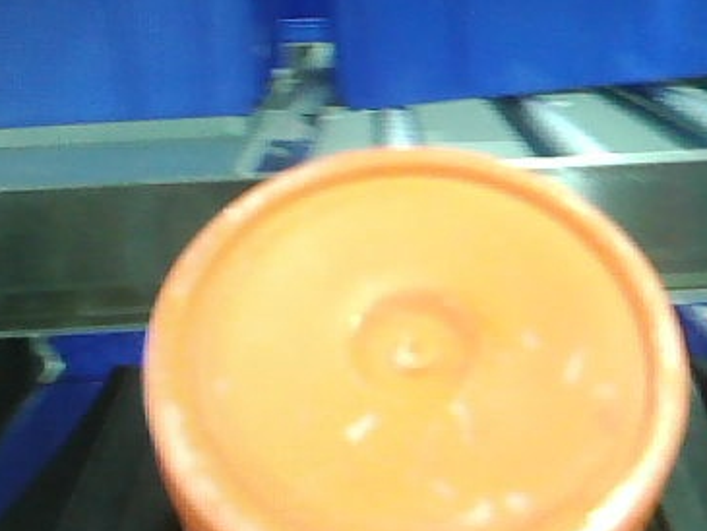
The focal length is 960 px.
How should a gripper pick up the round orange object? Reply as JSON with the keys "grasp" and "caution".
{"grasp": "Close on opposite sides of the round rim, centred on the object", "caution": "Use gentle force at first, since its weight and stiffness aren't known"}
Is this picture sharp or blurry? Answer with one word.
Blurry
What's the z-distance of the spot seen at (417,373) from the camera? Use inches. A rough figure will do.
approximately 3 in
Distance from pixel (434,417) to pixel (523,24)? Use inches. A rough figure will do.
approximately 35 in
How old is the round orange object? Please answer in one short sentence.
I can't tell its age from a photo.
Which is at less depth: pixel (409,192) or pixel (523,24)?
pixel (409,192)
